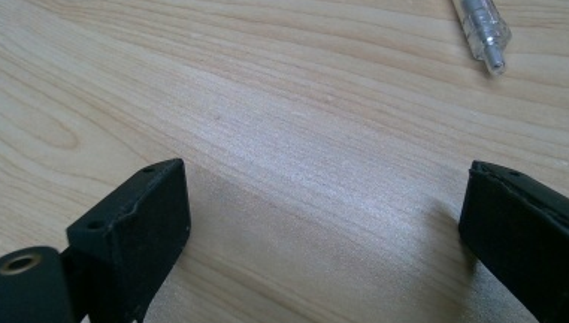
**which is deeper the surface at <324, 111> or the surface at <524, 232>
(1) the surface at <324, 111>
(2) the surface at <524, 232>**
1

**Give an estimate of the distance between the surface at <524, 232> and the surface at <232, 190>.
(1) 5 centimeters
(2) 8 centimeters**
2

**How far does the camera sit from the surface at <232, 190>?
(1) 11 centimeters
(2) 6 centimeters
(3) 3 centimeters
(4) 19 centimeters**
1

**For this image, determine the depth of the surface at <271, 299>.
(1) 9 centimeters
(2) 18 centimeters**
1

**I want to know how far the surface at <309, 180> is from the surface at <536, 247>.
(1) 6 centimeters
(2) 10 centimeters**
1

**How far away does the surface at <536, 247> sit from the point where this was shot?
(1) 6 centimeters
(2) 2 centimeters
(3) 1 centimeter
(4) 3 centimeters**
1

